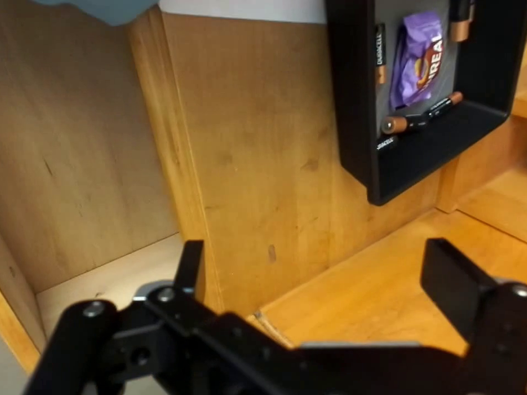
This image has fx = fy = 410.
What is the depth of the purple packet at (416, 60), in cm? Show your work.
Actual size ≈ 3.6 cm
Endpoints: (395, 57), (440, 64)
Size in the image = √((440 − 395)² + (64 − 57)²) = 46 px
Depth = focal length × actual size ÷ size in the image = 410 × 3.6 ÷ 46 = 32.1 cm
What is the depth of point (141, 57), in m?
0.227
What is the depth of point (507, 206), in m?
0.444
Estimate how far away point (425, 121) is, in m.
0.352
